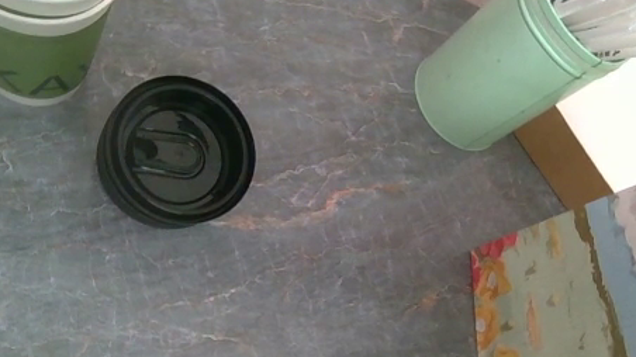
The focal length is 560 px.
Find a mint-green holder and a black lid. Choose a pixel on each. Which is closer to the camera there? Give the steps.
Mint-green holder: at (512, 61), depth ≈ 42.7 cm
Black lid: at (175, 152), depth ≈ 34.3 cm
Compare the depths: 34.3 < 42.7
Closer to the camera: black lid
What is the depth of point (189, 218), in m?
0.334
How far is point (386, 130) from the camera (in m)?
0.489
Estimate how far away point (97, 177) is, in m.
0.359
